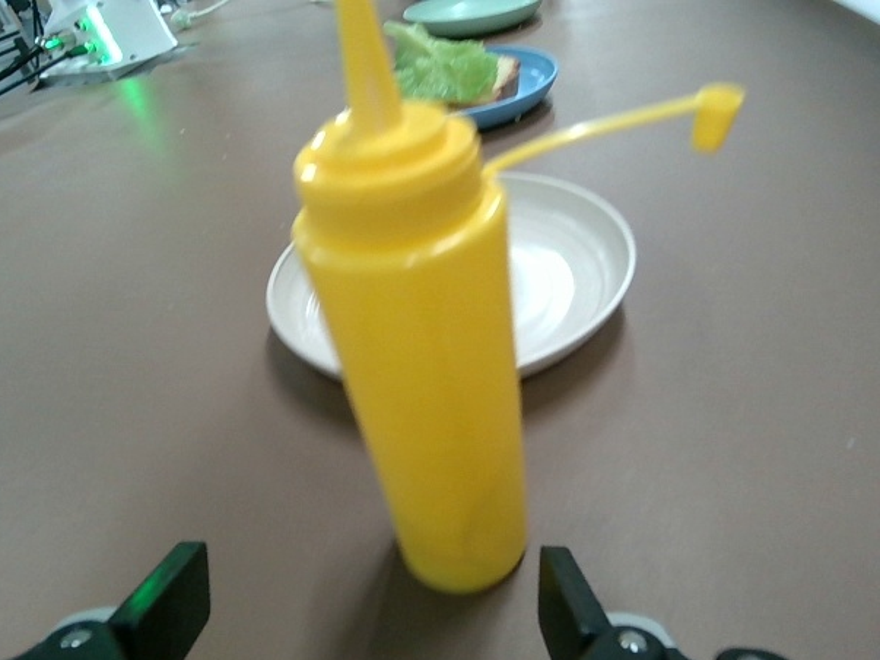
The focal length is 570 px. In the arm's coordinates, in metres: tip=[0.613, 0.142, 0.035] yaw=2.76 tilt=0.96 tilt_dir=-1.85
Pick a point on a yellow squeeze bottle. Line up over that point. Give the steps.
Yellow squeeze bottle: pixel (402, 222)
Going straight down, the gripper lands at: (405, 618)
Error right in the image ≈ 0.025 m
Error up in the image ≈ 0.013 m
Image right, in the arm's axes = (cos(yaw), sin(yaw)) = (cos(2.76), sin(2.76)) = (-0.928, 0.372)
Image up, in the arm's axes = (-sin(yaw), cos(yaw)) = (-0.372, -0.928)
Move = error right × image right + error up × image up = 0.025 × (-0.928, 0.372) + 0.013 × (-0.372, -0.928) = (-0.028, -0.003) m
Goal = tip + move = (0.613, 0.142) + (-0.028, -0.003) = (0.585, 0.139) m
Length of the move = √((-0.028)² + (-0.003)²) = 0.028 m
Lined up before the move (within 0.02 m)? 0.028 ≥ 0.02, so no
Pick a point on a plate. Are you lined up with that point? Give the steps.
Plate: pixel (574, 251)
Going straight down, the gripper lands at: (405, 618)
Error right in the image ≈ 0.100 m
Error up in the image ≈ 0.195 m
Image right, in the arm's axes = (cos(yaw), sin(yaw)) = (cos(2.76), sin(2.76)) = (-0.928, 0.372)
Image up, in the arm's axes = (-sin(yaw), cos(yaw)) = (-0.372, -0.928)
Move = error right × image right + error up × image up = 0.100 × (-0.928, 0.372) + 0.195 × (-0.372, -0.928) = (-0.165, -0.144) m
Goal = tip + move = (0.613, 0.142) + (-0.165, -0.144) = (0.448, -0.002) m
Length of the move = √((-0.165)² + (-0.144)²) = 0.219 m
Lined up (within 0.02 m)? 0.219 ≥ 0.02, so no
